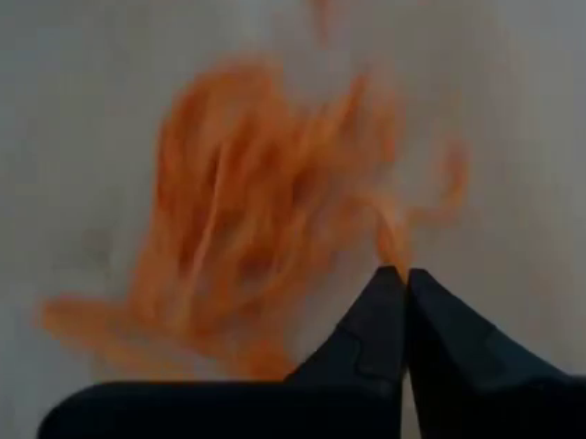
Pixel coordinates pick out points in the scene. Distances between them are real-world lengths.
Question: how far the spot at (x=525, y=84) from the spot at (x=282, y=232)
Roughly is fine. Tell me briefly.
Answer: approx 115 millimetres

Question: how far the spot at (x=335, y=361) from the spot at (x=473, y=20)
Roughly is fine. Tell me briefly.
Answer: approx 180 millimetres

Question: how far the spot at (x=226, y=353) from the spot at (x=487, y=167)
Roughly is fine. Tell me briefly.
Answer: approx 109 millimetres

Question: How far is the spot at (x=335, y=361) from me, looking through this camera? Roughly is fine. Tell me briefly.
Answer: About 63 millimetres from the camera.

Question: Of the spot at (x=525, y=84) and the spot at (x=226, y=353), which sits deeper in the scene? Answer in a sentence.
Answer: That would be the spot at (x=525, y=84).

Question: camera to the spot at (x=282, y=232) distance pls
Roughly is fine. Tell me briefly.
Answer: Depth: 149 millimetres.

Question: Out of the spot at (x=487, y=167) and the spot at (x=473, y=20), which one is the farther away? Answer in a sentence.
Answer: The spot at (x=473, y=20) is further.

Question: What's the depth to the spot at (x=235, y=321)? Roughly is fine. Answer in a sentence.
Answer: I'd say 142 millimetres.

